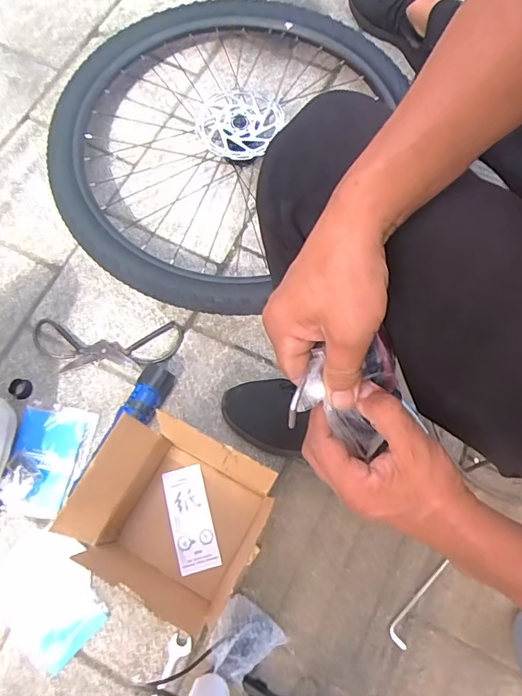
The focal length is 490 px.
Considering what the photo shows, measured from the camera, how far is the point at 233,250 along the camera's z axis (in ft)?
2.906

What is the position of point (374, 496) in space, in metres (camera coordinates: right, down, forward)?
(0.085, 0.111, 0.367)

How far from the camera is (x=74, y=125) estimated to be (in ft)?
2.769

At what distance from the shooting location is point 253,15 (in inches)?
37.88

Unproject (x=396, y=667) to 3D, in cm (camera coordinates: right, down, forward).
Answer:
(19.1, 45.0, 69.1)

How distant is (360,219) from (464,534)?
238 millimetres

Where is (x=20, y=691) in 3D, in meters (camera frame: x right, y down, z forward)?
(-0.329, 0.469, 0.669)

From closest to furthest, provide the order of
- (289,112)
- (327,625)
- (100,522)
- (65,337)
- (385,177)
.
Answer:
(385,177), (100,522), (327,625), (65,337), (289,112)

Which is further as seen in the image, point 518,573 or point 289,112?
point 289,112

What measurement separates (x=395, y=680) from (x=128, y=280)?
0.705 meters

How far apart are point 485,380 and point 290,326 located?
163 mm

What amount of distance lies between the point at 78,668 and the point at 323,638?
0.344 m

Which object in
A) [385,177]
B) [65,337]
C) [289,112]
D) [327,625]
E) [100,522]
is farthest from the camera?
[289,112]

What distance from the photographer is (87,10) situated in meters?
1.015

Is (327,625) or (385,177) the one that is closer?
(385,177)

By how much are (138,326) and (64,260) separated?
7.22 inches

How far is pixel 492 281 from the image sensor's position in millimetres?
364

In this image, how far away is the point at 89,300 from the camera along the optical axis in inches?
33.23

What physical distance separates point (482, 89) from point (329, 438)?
0.258 metres

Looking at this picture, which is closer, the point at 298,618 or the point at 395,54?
the point at 298,618

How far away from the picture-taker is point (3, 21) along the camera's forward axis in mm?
985

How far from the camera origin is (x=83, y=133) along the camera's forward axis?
0.872 metres

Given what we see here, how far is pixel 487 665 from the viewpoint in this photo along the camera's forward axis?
697 mm
